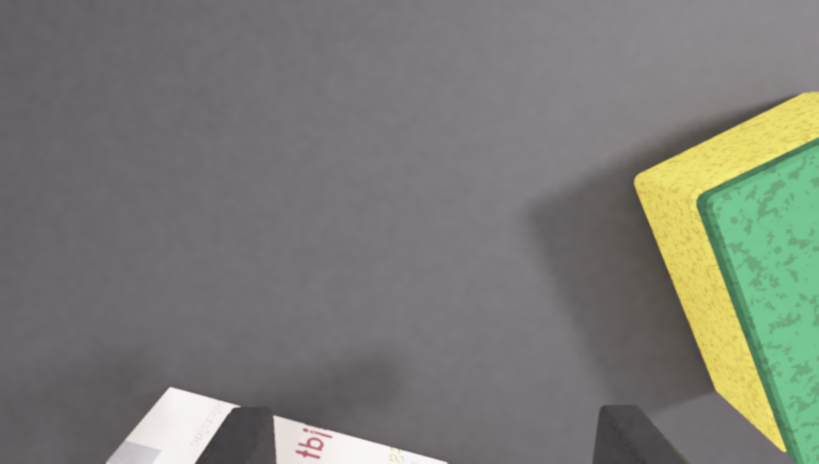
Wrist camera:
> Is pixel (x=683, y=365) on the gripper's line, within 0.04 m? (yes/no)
No
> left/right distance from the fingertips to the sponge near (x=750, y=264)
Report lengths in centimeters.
7.8 cm right
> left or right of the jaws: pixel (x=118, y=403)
Left
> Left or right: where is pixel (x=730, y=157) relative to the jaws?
Right
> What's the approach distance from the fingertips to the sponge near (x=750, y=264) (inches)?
Approx. 0.7 in
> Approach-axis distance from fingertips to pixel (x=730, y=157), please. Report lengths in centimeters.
Approx. 3.5 cm
